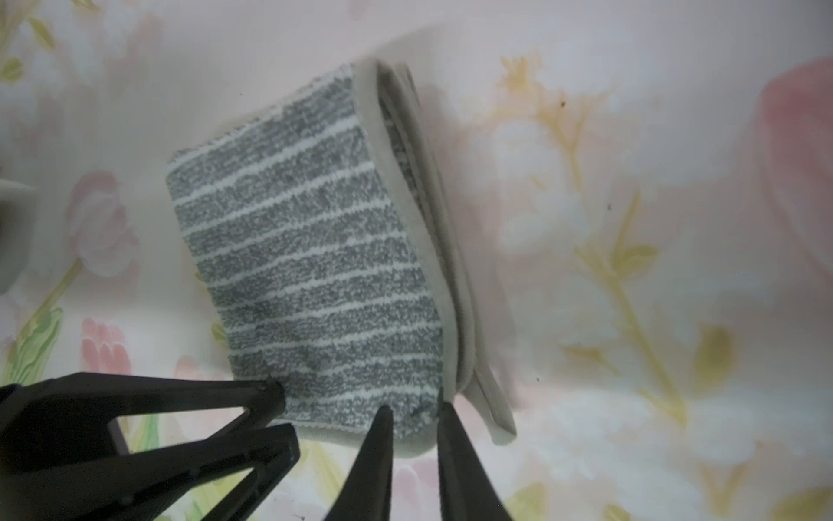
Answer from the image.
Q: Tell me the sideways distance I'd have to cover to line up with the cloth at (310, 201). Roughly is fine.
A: 4 centimeters to the left.
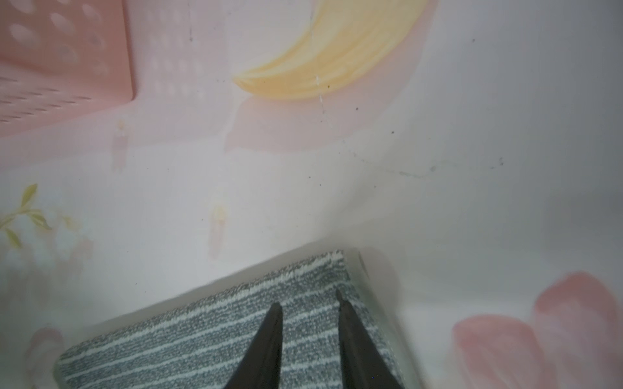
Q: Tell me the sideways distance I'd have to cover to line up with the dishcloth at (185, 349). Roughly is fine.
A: 9 centimeters to the left.
